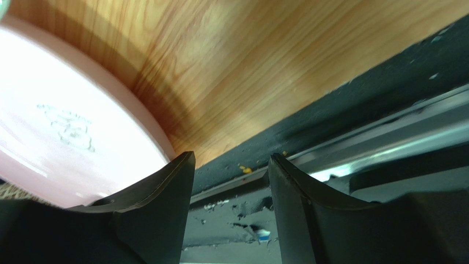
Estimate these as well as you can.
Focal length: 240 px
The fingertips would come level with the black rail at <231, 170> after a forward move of 1.8 centimetres.
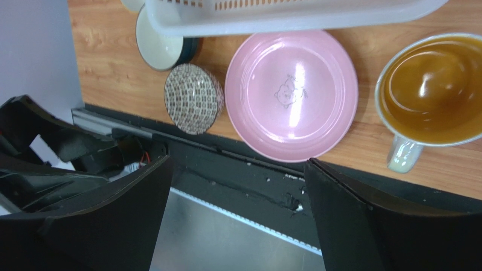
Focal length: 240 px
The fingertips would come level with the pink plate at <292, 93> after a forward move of 20.2 centimetres.
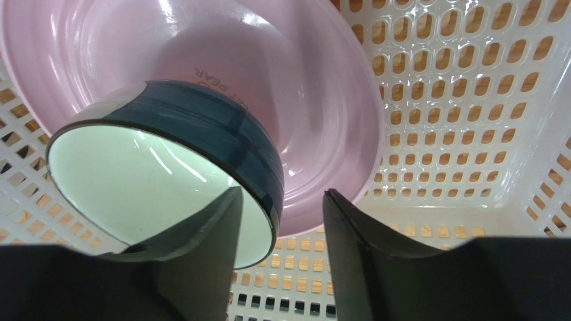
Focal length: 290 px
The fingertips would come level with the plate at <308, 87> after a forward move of 4.7 centimetres.
